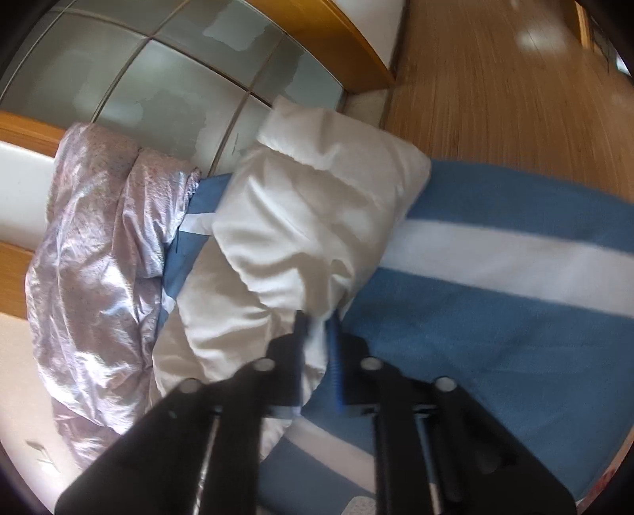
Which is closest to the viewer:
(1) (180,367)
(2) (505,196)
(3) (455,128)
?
(2) (505,196)

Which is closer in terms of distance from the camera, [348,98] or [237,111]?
[237,111]

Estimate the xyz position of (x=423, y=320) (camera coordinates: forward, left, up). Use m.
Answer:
(0.105, -0.051, -0.029)

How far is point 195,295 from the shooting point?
7.31 inches

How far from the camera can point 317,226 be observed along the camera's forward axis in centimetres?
11.6

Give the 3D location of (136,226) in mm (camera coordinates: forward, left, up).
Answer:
(300, 277, 50)

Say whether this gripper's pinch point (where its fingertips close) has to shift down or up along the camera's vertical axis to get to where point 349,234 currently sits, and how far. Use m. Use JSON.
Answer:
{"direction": "up", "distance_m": 0.048}

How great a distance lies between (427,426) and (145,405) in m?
0.502

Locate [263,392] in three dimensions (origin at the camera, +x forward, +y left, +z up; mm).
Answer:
(69, 17, -44)

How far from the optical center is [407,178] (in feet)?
0.341

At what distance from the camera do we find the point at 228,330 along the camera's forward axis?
0.161m

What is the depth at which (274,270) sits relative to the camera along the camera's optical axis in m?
0.139

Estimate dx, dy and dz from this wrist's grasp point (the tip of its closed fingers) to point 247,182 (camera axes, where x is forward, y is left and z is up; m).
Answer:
(0.015, 0.044, 0.085)

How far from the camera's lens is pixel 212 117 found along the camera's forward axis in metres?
0.733

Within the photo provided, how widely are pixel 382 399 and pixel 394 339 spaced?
5.4 centimetres

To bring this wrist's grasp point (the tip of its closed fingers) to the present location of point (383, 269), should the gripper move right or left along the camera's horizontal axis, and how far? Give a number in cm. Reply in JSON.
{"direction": "right", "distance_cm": 3.4}

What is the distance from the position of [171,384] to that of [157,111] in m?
0.832

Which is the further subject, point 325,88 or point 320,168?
point 325,88

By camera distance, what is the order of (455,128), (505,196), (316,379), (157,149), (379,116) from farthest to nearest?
(379,116)
(455,128)
(157,149)
(316,379)
(505,196)

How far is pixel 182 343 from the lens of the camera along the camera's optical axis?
0.196 m

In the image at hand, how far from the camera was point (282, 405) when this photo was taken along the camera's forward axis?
0.067 meters

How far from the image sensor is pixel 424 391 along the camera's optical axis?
0.227ft

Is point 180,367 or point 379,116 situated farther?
point 379,116

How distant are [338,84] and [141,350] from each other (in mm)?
1443

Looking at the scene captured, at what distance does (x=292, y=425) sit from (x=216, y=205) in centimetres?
24.6

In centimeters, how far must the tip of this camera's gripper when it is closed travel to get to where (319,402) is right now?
5.0

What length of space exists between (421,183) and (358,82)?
1320mm
